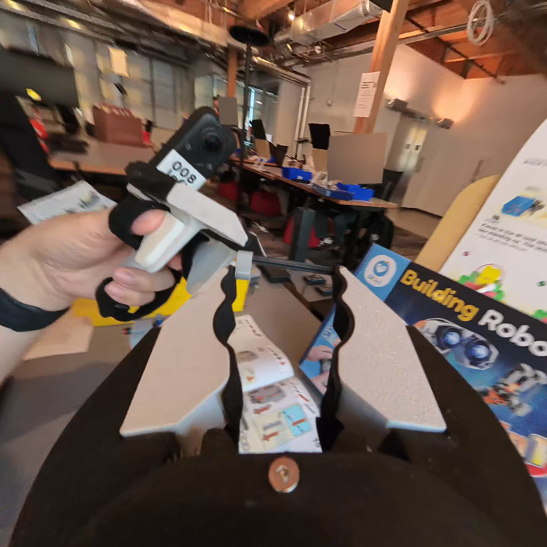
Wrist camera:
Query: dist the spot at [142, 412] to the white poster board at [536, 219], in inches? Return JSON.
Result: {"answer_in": 16.8}
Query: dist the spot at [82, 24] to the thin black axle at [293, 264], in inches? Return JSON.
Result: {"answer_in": 306.5}
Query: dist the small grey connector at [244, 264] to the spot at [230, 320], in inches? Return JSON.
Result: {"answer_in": 1.7}
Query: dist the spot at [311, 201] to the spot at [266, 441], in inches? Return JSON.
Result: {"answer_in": 99.6}
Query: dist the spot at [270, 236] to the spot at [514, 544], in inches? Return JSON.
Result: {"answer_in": 133.7}
